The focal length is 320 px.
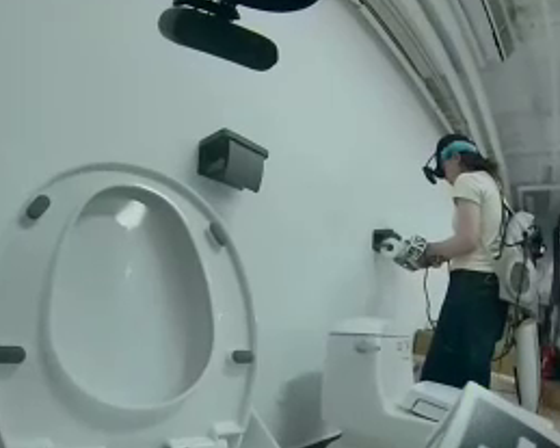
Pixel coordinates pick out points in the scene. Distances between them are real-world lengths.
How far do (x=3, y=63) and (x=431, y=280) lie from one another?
8.519ft

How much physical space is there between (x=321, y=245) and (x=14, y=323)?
116.5cm

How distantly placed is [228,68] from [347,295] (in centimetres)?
98.0

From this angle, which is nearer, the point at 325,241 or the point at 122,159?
the point at 122,159

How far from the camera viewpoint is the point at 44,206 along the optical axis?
32.6 centimetres

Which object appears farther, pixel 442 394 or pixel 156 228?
pixel 442 394

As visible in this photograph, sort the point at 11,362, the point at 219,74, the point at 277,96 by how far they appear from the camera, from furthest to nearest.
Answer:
1. the point at 277,96
2. the point at 219,74
3. the point at 11,362

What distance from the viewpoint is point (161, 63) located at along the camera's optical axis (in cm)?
86.7

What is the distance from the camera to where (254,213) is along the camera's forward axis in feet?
3.441

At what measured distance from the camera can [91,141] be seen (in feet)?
2.205

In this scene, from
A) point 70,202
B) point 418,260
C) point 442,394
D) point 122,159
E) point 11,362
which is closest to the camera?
point 11,362

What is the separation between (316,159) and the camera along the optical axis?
1.382 m

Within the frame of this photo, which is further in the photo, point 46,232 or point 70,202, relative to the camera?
point 70,202

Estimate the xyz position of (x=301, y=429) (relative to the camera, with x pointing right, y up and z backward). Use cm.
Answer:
(13.6, -77.4, -115.3)

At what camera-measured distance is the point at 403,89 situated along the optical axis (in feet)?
8.117

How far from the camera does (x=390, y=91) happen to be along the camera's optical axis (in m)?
2.231

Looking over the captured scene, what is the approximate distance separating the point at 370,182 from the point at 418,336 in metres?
1.097

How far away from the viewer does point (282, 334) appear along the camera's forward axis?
109.7 centimetres

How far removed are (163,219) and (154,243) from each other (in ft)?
0.118

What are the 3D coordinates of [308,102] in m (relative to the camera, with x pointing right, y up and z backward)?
(0.123, 0.473, -1.401)

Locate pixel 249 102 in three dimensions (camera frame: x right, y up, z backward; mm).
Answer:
(-80, 389, -1116)

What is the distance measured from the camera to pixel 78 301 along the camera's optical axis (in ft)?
1.060

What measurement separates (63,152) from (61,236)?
1.275 feet
